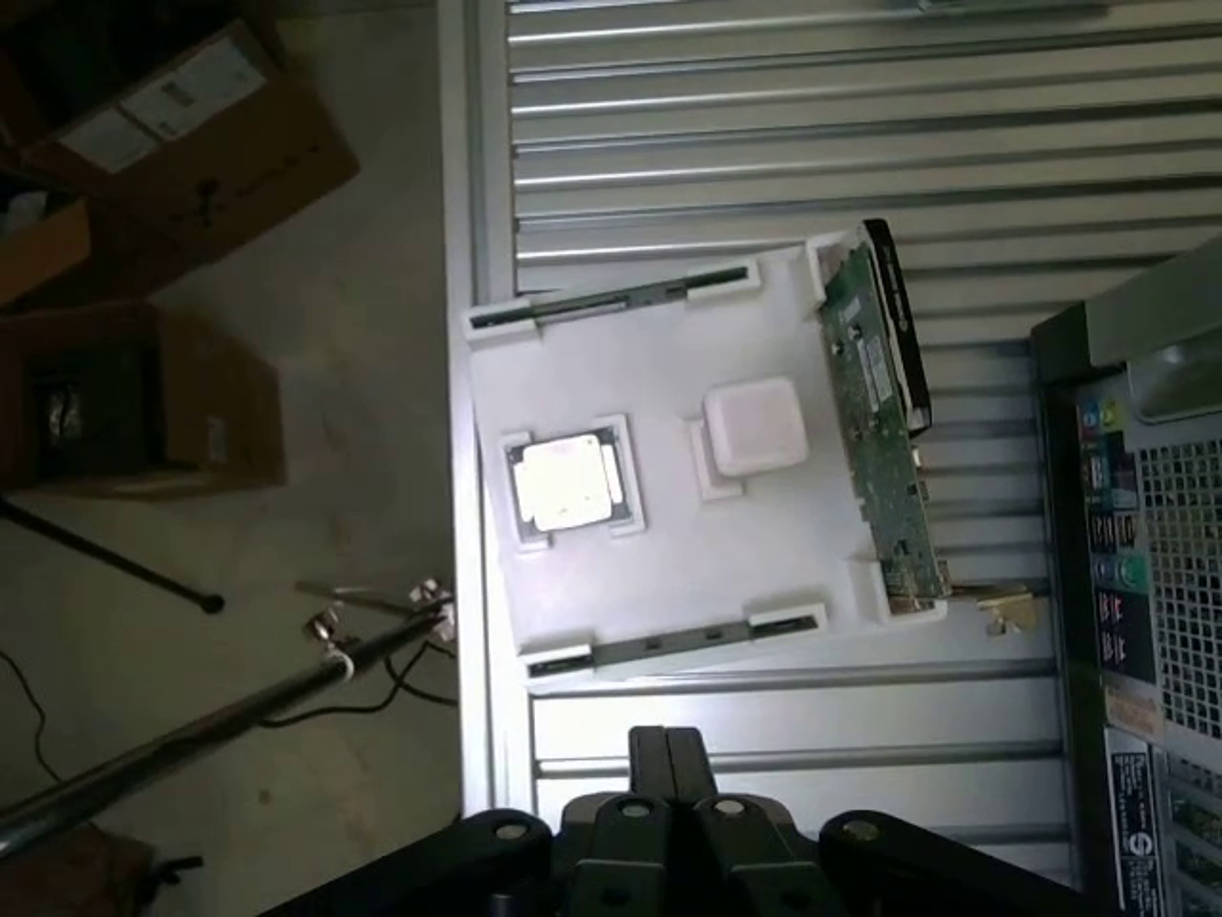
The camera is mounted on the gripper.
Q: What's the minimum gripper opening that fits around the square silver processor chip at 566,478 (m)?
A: 0.052
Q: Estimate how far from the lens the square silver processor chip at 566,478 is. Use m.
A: 0.363
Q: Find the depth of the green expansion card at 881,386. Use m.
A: 0.307
